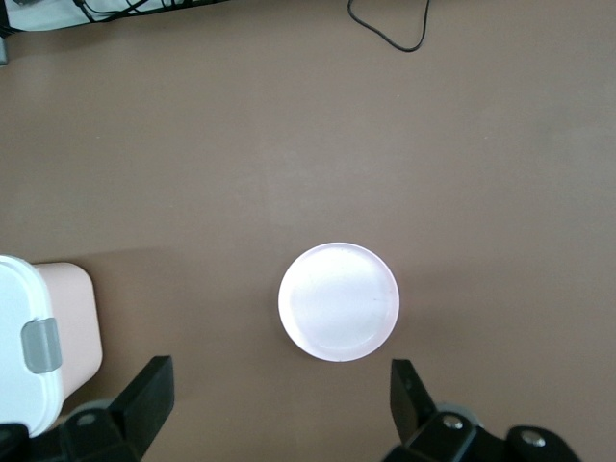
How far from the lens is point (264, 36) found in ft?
1.930

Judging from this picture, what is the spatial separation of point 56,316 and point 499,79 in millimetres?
720

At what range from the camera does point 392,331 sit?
591mm

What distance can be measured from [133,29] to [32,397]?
1.821 feet

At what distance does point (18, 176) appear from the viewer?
613mm

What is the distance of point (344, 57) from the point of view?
1.912 ft

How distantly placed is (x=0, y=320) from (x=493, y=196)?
0.700 meters

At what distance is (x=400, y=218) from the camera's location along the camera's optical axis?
0.585m

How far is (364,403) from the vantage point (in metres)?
0.596

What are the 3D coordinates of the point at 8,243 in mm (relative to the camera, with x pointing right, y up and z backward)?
(-506, -17, -617)

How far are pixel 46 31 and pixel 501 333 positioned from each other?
34.71 inches

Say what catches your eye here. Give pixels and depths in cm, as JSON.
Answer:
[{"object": "box", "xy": [24, 332], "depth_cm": 45.6}, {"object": "pink plate", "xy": [339, 301], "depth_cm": 59.0}]

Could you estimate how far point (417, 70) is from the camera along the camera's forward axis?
57.8cm

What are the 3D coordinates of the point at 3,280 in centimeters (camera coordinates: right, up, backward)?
(-38.0, -5.9, -45.7)

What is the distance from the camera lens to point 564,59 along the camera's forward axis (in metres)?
0.567
